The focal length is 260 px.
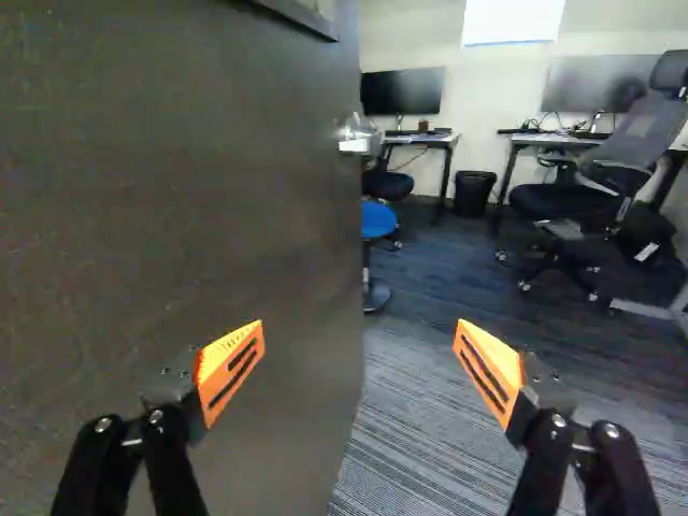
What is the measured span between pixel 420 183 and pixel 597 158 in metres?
1.657

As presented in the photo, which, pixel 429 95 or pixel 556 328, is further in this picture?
pixel 429 95

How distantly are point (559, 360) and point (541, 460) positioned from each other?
1470 mm

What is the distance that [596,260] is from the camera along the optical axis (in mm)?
1844

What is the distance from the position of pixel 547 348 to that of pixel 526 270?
717 millimetres

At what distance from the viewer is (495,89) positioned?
221.5cm

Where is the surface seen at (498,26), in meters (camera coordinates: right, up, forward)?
(1.173, 1.960, 2.012)

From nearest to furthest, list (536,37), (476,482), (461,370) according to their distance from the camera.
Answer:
(476,482)
(461,370)
(536,37)

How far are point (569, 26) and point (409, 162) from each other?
158.3 centimetres

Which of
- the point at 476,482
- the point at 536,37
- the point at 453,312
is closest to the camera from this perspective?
the point at 476,482

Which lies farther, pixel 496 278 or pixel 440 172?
pixel 440 172

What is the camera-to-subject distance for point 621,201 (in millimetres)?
1236

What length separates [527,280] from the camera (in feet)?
5.387

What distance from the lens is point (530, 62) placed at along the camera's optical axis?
2.029 m

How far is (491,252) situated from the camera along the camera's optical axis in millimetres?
2020

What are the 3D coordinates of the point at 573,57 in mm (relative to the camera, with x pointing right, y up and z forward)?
(1634, 1566, 1825)

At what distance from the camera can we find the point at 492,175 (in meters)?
2.475

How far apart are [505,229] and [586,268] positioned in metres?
0.712

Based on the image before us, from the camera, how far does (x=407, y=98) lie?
244.3 cm

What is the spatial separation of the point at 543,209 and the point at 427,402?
3.948ft

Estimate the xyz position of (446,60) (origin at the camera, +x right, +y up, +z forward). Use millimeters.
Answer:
(839, 1868, 2272)

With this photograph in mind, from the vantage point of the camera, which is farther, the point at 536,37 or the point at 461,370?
the point at 536,37

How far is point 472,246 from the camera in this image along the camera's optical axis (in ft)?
6.907
